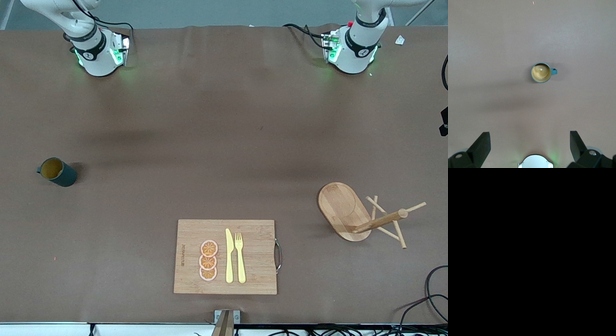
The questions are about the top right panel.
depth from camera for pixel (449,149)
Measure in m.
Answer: 0.750 meters
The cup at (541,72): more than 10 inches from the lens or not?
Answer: yes
